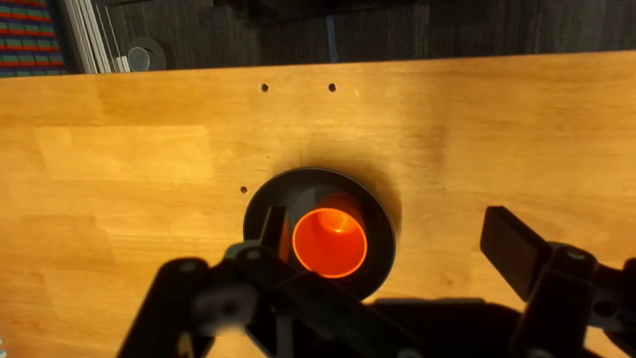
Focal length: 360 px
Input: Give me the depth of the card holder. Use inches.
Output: can't see any card holder
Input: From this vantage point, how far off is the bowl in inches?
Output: around 17.5 inches
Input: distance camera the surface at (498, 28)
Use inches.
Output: around 42.8 inches
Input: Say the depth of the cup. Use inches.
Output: around 17.4 inches
